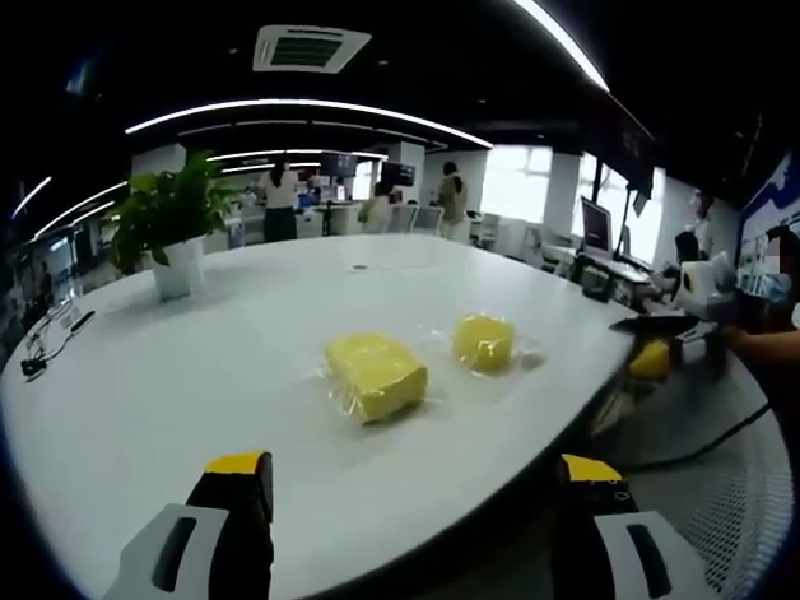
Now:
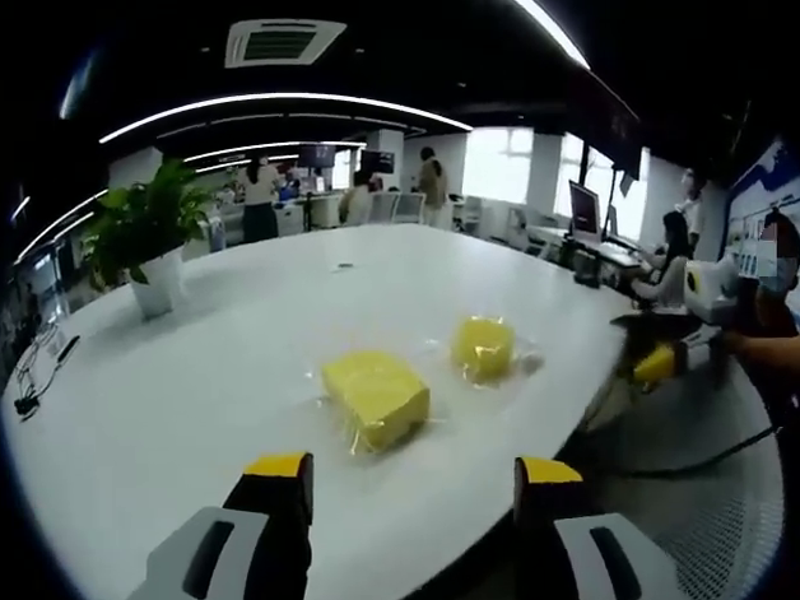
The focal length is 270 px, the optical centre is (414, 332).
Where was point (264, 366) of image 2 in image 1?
[274, 345]
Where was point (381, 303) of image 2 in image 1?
[391, 300]
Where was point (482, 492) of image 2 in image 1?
[472, 471]
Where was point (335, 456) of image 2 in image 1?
[332, 426]
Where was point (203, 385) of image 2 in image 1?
[213, 357]
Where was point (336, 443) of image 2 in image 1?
[334, 415]
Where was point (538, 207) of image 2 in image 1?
[554, 226]
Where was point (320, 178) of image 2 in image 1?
[341, 188]
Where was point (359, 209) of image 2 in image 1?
[378, 220]
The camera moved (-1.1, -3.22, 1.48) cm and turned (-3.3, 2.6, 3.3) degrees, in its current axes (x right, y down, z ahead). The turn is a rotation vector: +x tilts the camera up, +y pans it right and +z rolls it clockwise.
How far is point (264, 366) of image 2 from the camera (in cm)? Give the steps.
Match in image 1: (274, 345)
Lens distortion: too large to triangulate
Estimated depth: about 30.0 cm
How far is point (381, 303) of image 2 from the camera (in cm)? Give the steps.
Match in image 1: (391, 300)
Lens distortion: small
Without the rotation = (391, 300) rotated by (3.3, -2.6, -3.3) degrees = (376, 286)
Parallax in y = 286 - 303 = -17 px
Pixels from centre = 286 - 332 = -46 px
Depth = (focal length * move down - pixels from centre * move ahead) / parallax = (270 * (-3.22) - (-46) * 1.48) / (-17) = (-869.4 - (-68.08)) / (-17) = -801.32 / (-17) = 47.1 cm
